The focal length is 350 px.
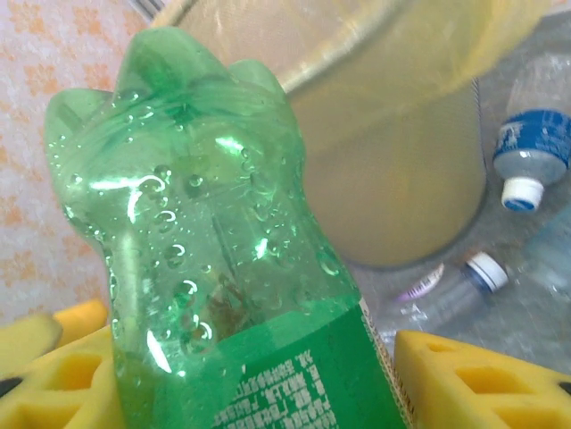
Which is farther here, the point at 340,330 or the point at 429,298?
the point at 429,298

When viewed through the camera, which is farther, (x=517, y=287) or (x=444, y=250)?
(x=444, y=250)

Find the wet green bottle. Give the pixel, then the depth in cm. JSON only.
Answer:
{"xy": [205, 250], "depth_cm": 6.9}

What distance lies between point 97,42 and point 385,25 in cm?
66.4

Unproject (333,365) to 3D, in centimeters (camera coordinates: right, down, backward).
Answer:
(0.8, 2.7, -6.1)

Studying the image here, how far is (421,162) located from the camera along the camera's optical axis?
248 mm

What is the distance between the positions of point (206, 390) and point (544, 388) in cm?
6.0

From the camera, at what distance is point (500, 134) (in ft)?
1.146

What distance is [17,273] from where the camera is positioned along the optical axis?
0.557 meters

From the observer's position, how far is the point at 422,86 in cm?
17.8

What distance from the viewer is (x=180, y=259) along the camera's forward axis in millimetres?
67

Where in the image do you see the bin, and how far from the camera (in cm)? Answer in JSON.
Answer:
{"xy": [401, 152], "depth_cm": 23.1}

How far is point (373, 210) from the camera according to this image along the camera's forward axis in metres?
0.281

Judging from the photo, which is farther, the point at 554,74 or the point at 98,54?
the point at 98,54

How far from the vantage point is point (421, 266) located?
1.239 feet

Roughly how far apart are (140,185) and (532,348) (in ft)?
1.141

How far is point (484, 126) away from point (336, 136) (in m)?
0.310

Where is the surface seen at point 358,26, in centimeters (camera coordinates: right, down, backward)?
(3.1, -8.2, -15.3)

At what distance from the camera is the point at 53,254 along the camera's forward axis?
0.598 m
